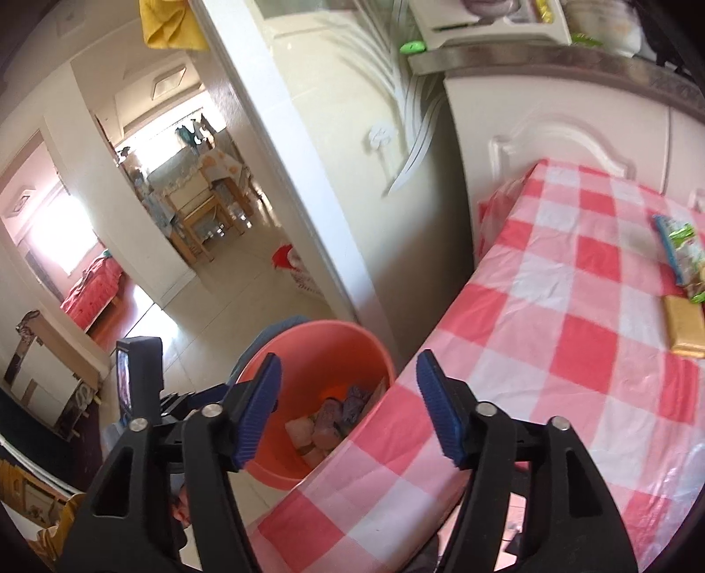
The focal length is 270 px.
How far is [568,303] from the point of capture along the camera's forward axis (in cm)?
17.2

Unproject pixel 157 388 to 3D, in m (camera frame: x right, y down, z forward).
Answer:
(-0.137, 0.072, 0.148)

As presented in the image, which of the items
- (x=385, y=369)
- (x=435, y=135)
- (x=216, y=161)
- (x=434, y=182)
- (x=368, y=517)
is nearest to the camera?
(x=368, y=517)

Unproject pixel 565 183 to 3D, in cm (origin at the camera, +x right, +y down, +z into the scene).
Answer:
(30.6, -14.6, 26.7)

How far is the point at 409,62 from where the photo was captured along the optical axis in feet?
1.207

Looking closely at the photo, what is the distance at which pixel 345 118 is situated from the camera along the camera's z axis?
1.181ft

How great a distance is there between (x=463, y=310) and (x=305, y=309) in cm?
104.2

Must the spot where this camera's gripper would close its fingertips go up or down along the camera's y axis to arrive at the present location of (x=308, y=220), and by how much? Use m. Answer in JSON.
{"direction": "up", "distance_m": 0.123}

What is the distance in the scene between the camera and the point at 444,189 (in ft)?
1.955

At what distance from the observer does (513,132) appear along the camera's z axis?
334mm

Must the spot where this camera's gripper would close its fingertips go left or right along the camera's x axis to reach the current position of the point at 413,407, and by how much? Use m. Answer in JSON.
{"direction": "right", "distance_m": 0.045}

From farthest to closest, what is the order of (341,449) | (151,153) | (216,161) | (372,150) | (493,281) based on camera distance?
(151,153) > (216,161) > (372,150) > (493,281) > (341,449)

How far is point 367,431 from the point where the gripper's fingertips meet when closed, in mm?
85

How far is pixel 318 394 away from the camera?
1.524ft

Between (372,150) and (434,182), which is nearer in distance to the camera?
(372,150)

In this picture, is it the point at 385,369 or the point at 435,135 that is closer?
the point at 385,369

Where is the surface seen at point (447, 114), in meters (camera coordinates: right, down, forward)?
(0.234, -0.409, 0.511)

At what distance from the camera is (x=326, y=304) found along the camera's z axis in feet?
3.871

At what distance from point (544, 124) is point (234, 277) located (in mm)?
1782

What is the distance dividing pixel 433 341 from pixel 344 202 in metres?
0.282

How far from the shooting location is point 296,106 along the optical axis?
30.1cm

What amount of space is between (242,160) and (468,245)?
2.344m

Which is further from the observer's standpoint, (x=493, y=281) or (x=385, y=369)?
(x=385, y=369)

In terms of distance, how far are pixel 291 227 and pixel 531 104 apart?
49.5 centimetres

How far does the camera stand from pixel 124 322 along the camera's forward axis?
82.77 inches

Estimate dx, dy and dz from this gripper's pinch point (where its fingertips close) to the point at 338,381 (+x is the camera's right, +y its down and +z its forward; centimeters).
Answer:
(-2.0, 13.3, 33.4)

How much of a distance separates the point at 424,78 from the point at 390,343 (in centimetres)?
57.6
